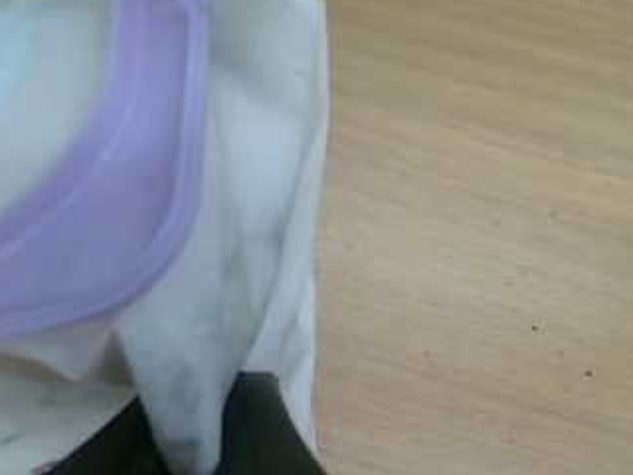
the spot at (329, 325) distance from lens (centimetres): 18
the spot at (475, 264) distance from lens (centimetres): 20
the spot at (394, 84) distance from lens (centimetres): 22
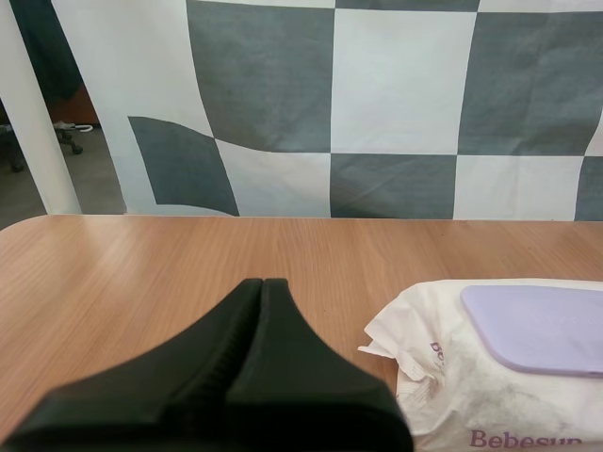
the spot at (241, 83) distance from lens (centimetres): 41
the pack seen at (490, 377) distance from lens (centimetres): 18
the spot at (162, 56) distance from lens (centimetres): 40
